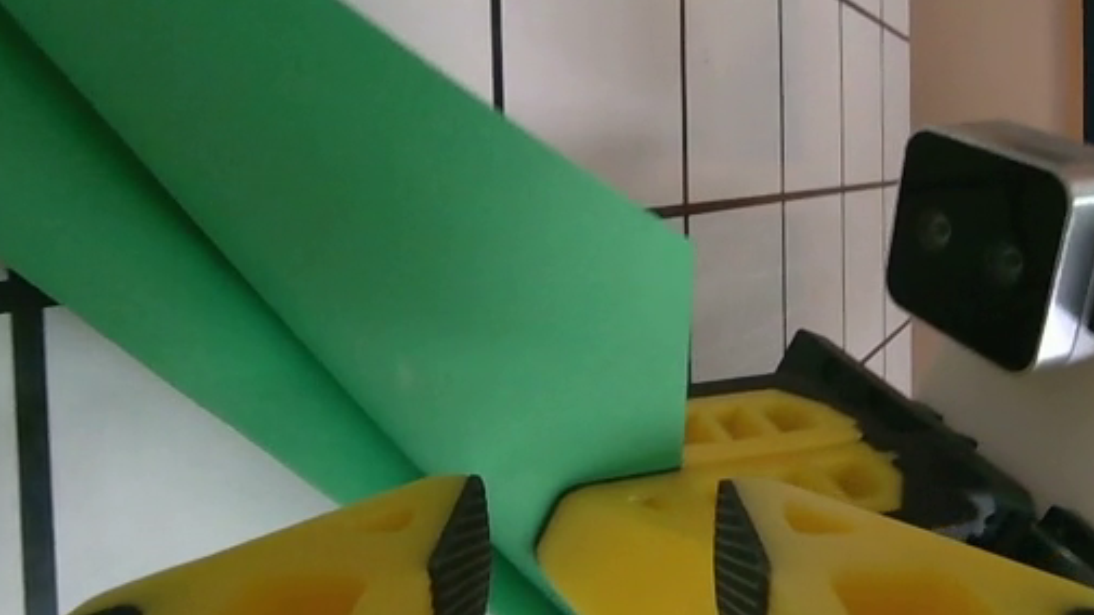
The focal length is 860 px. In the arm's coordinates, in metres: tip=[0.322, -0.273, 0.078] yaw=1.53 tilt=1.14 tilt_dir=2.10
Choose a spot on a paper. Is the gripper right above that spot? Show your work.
Paper: pixel (334, 243)
Going straight down, the gripper lands at: (200, 445)
Offset right in the image ≈ -0.006 m, after correcting for the viewing angle (in raw pixels, the point is right of the landing spot)
Offset up in the image ≈ 0.030 m
Image right, in the arm's axes = (cos(yaw), sin(yaw)) = (cos(1.53), sin(1.53)) = (0.041, 0.999)
Image up, in the arm's axes = (-sin(yaw), cos(yaw)) = (-0.999, 0.041)
Move = offset right × image right + offset up × image up = -0.006 × (0.041, 0.999) + 0.030 × (-0.999, 0.041) = (-0.030, -0.005) m
Goal = tip + move = (0.322, -0.273) + (-0.030, -0.005) = (0.292, -0.278) m
Distance to move = √((-0.030)² + (-0.005)²) = 0.030 m
Lined up (within 0.02 m)? 0.030 ≥ 0.02, so no
